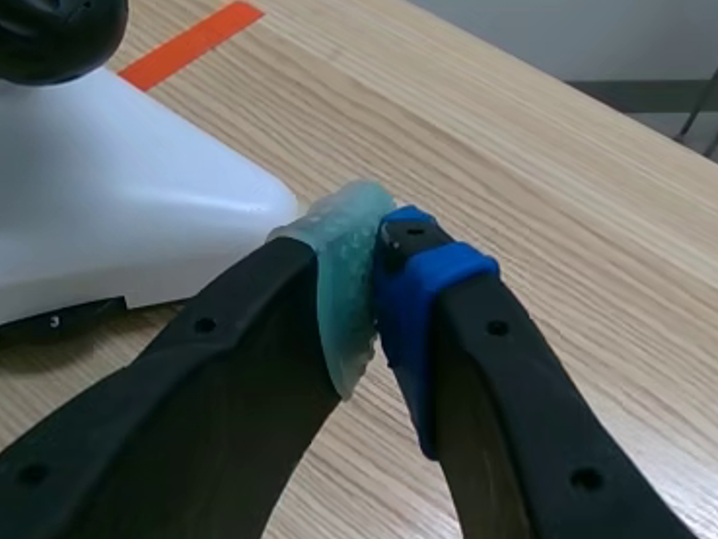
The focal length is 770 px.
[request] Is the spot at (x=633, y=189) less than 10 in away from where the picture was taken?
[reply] No
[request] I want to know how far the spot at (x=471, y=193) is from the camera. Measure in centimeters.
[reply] 35.5 cm
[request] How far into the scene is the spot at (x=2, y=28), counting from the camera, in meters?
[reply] 0.204 m
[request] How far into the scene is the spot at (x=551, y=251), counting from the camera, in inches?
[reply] 13.2 in
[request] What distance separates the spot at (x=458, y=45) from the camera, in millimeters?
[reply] 421 mm
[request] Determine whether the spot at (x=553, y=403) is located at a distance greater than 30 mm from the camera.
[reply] Yes
